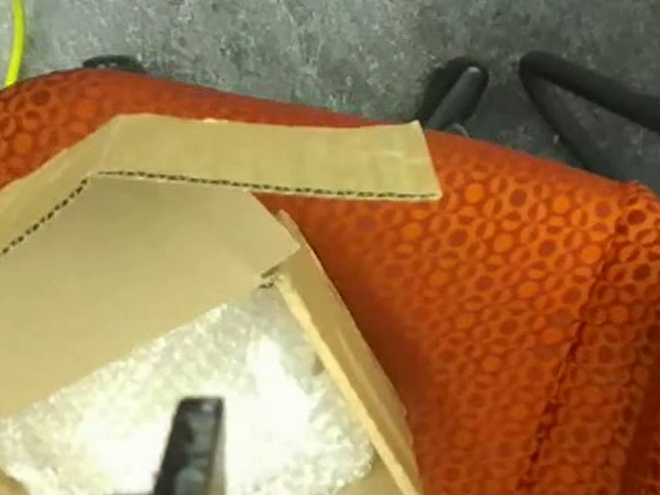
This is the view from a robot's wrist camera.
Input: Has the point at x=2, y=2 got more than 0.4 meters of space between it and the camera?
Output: Yep.
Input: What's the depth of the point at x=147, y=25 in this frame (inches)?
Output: Roughly 41.3 inches.
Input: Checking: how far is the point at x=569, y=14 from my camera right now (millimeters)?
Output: Roughly 1081 millimeters.
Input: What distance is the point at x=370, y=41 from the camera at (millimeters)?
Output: Roughly 1071 millimeters.
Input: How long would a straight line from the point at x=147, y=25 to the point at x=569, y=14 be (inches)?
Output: Roughly 17.3 inches.
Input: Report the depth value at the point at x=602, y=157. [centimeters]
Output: Roughly 111.5 centimeters.
